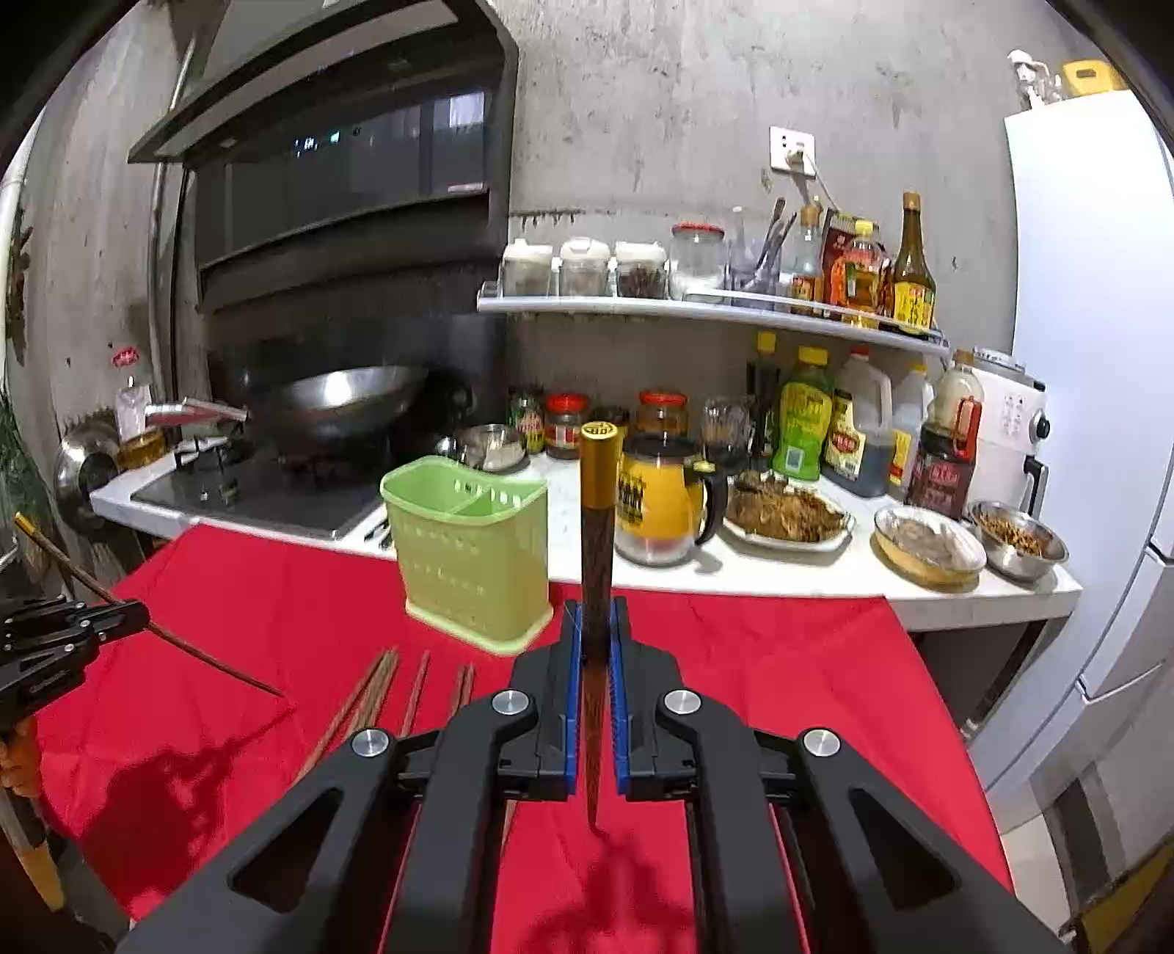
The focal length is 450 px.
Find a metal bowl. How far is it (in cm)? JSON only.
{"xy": [503, 448], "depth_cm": 74.6}
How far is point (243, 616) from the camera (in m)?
0.370
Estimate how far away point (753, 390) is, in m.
0.746
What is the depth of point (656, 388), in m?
0.810
